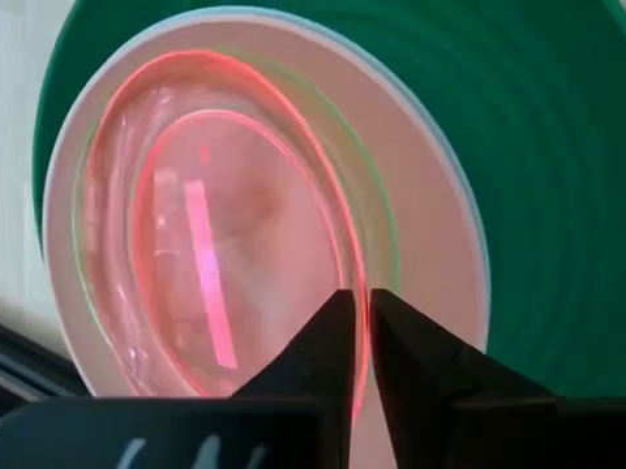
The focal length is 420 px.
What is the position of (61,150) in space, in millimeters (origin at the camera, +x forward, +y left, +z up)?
(185, 110, 37)

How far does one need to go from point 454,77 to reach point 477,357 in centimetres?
10.3

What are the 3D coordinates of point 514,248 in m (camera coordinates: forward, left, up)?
(0.140, -0.067, -0.005)

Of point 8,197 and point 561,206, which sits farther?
point 8,197

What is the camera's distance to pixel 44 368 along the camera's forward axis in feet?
0.869

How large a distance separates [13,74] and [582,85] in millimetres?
274

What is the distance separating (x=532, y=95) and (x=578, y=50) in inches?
0.65

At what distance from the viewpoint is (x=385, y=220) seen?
136mm

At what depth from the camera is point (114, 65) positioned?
162 mm

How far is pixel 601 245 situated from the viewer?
0.401 ft

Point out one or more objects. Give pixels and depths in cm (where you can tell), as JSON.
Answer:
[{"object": "red-pink plate", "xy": [224, 248]}, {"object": "dark green plate", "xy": [577, 170], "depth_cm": 12.4}]

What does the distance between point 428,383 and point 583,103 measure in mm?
101

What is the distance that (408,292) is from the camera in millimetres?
135

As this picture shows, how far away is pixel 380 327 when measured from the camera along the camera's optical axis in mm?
89

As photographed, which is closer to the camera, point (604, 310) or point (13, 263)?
point (604, 310)

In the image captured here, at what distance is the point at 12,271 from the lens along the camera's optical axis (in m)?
0.275

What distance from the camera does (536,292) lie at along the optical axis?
5.43 inches

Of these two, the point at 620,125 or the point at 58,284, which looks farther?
the point at 58,284
